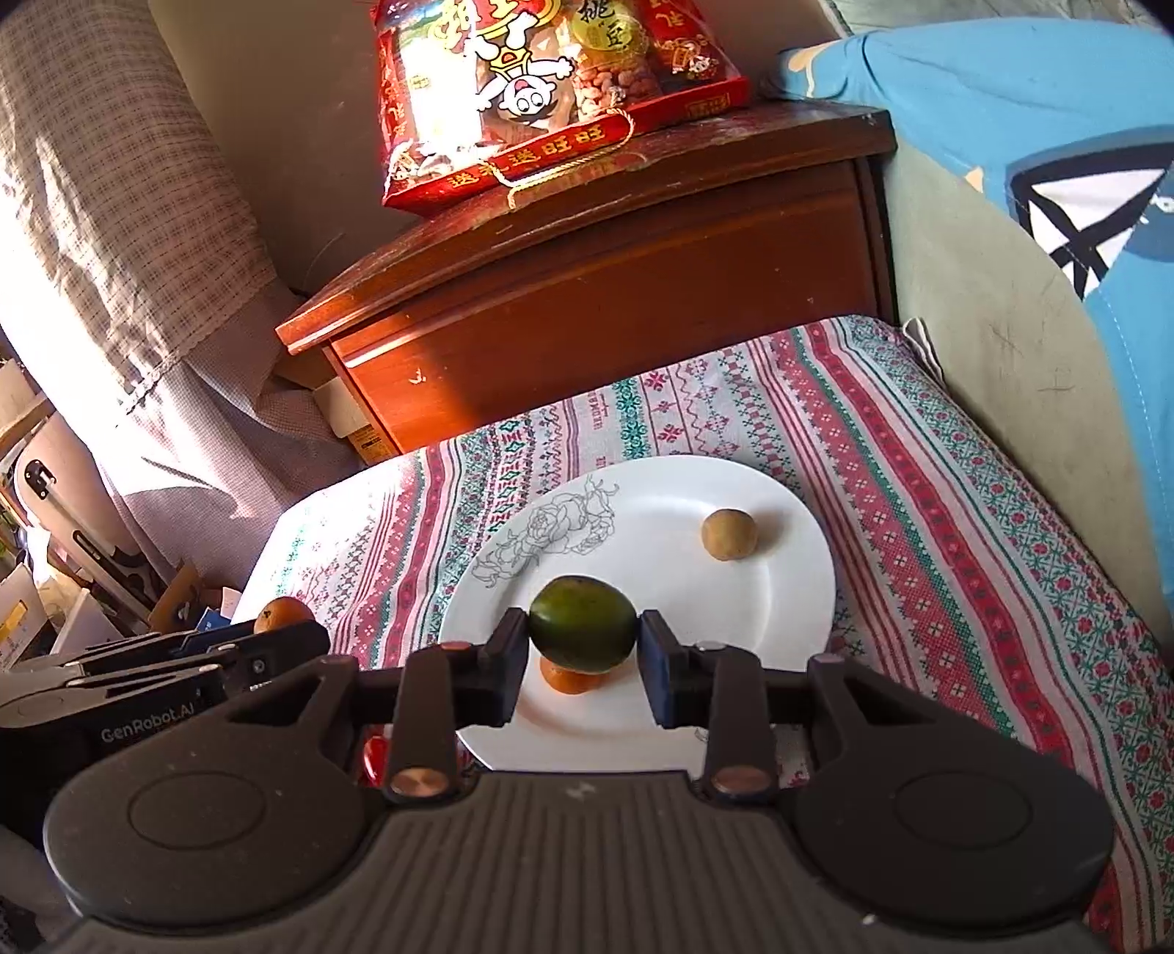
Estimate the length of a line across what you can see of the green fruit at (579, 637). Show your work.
Physical span ≈ 2.5 cm
Edge pixels: (576, 671), (587, 577)
Apparent span = √((587 - 576)² + (671 - 577)²) = 95 px
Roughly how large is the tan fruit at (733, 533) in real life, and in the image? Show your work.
Physical span ≈ 2.8 cm
Edge pixels: (700, 537), (758, 531)
Apparent span = √((758 - 700)² + (537 - 531)²) = 58 px
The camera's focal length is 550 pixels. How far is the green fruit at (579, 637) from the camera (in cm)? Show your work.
Depth = focal length × physical span / apparent span = 550 × 2.5 / 95 = 14.5 cm
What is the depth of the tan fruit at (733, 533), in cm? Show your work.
Depth = focal length × physical span / apparent span = 550 × 2.8 / 58 = 26.6 cm
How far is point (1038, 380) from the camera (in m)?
0.19
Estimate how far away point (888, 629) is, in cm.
20.1
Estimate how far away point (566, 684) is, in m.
0.23
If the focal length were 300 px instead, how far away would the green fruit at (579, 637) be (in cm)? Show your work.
Depth = focal length × physical span / apparent span = 300 × 2.5 / 95 = 7.9 cm
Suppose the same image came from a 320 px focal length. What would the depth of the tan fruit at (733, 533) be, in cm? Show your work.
Depth = focal length × physical span / apparent span = 320 × 2.8 / 58 = 15.4 cm
